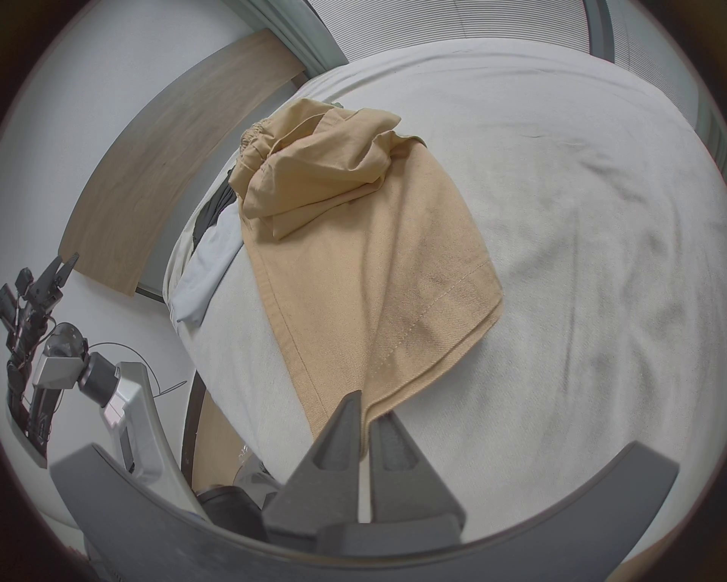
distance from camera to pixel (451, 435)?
4.2 inches

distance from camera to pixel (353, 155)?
6.3 inches

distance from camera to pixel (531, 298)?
4.4 inches

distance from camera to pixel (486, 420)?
4.0 inches

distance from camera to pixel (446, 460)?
4.0 inches

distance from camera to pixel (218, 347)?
9.9 inches

